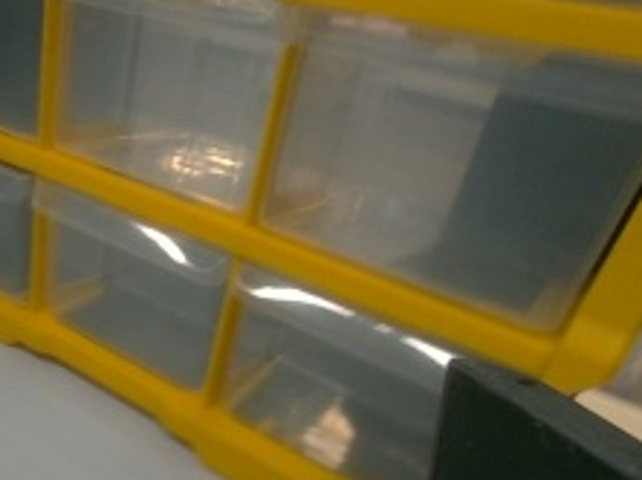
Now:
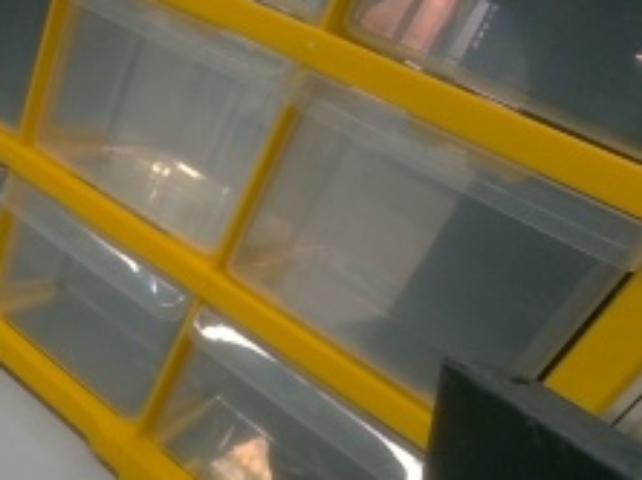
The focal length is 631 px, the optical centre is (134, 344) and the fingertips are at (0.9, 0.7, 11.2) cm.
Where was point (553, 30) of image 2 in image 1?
out of view
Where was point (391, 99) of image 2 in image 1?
[391, 13]
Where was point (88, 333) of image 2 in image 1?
[139, 318]
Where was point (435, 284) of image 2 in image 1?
[482, 199]
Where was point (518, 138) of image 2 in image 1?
[530, 18]
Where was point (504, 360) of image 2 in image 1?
[559, 261]
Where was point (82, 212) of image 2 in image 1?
[111, 199]
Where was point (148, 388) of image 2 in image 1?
[206, 358]
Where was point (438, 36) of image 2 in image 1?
out of view
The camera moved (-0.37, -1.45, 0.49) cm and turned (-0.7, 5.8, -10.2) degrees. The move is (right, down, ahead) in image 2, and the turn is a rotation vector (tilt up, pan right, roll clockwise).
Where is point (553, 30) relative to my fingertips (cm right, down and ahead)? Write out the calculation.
Same point in image 1: out of view, so can't triangulate
Depth by eye ~ 18.2 cm
Right of the camera ~ 12.2 cm
Down from the camera ~ -9.2 cm
From the fingertips = (right, down, depth) - fingertips = (12.2, -9.2, 18.2) - (0.9, 0.7, 11.2) = (11.3, -9.9, 7.0) cm
Would the fingertips close on that exact spot? no
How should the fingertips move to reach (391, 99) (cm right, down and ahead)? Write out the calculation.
Same point in image 1: (391, 13)
Lens distortion: small
Corrected for the turn = (391, 13) rotated by (0.7, -5.8, 10.2) degrees = (373, 60)
Shift in y = 60 - 99 = -39 px
Pixels from centre = 60 - 344 = -284 px
Depth = (focal length * move down - pixels from centre * move ahead) / shift = (631 * (-1.45) - (-284) * 0.49) / (-39) = (-914.95 - (-139.16)) / (-39) = -775.79 / (-39) = 19.9 cm
Right of the camera = (x - centre x) * depth / focal length = (391 - 134) * 19.9 / 631 = 8.1 cm
Down from the camera = (y - centre y) * depth / focal length = (99 - 344) * 19.9 / 631 = -7.7 cm
From the fingertips = (right, down, depth) - fingertips = (8.1, -7.7, 19.9) - (0.9, 0.7, 11.2) = (7.2, -8.4, 8.7) cm
Would the fingertips close on that exact spot? no
